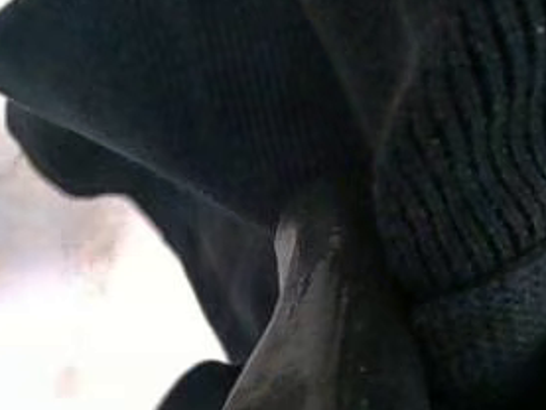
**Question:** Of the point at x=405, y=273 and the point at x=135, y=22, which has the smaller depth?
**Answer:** Of the point at x=135, y=22 and the point at x=405, y=273, the one nearer the lens is the point at x=405, y=273.

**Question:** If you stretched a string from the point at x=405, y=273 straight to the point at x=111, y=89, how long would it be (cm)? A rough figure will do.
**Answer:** The segment joining the point at x=405, y=273 and the point at x=111, y=89 has a length of 6 cm.

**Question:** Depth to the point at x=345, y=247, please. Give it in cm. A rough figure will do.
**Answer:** The distance from the camera to the point at x=345, y=247 is 7 cm.

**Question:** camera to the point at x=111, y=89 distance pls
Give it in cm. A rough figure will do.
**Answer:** In this image, the depth of the point at x=111, y=89 is roughly 11 cm.

